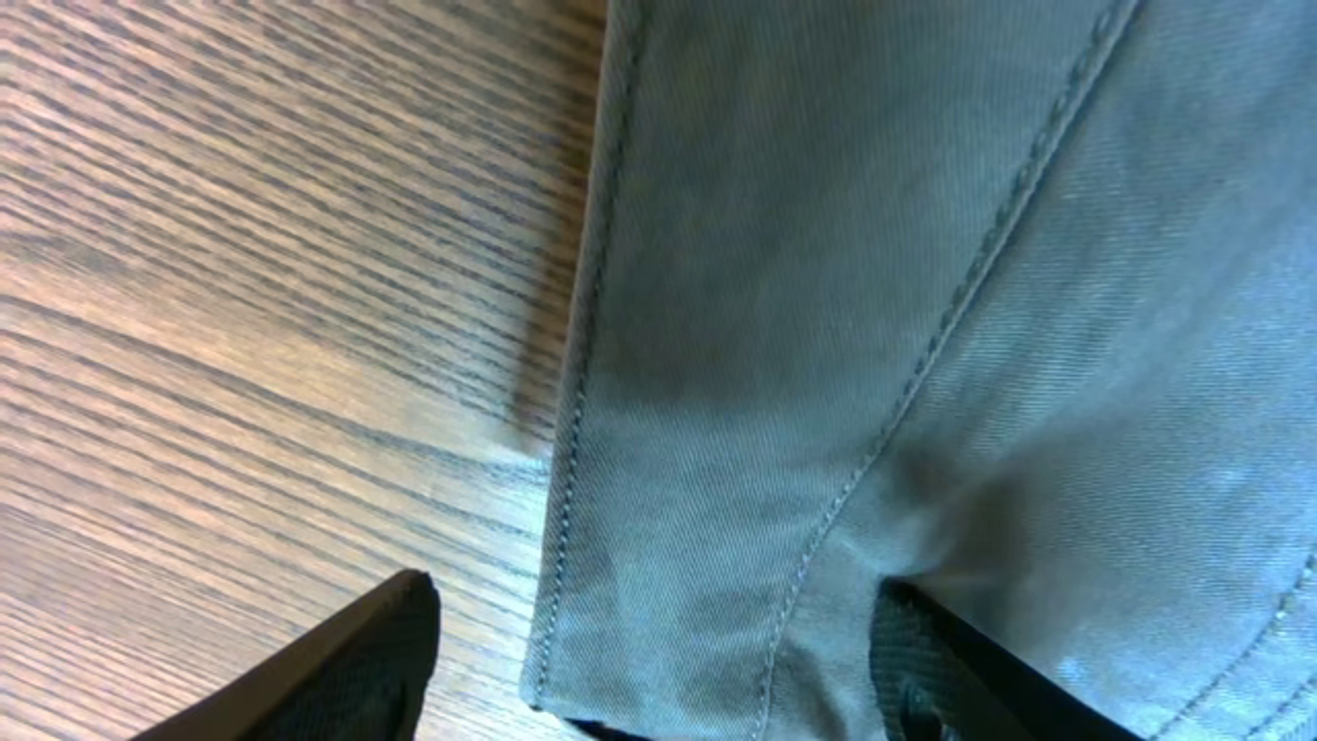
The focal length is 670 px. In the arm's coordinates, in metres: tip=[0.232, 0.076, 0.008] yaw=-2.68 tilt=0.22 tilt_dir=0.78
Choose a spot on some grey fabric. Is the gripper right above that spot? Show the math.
Grey fabric: at (943, 359)
Where the gripper would land: (674, 533)
Offset right in the picture ≈ 0.034 m
Offset up in the picture ≈ 0.037 m
Picture right, in the arm's axes = (cos(yaw), sin(yaw)) = (cos(-2.68), sin(-2.68)) = (-0.895, -0.445)
Picture up, in the arm's axes = (-sin(yaw), cos(yaw)) = (0.445, -0.895)
Move = offset right × picture right + offset up × picture up = 0.034 × (-0.895, -0.445) + 0.037 × (0.445, -0.895) = (-0.014, -0.048) m
Target = tip + move = (0.232, 0.076) + (-0.014, -0.048) = (0.218, 0.028) m
Distance to move = √((-0.014)² + (-0.048)²) = 0.050 m
Lined up (within 0.02 m)? 0.050 ≥ 0.02, so no
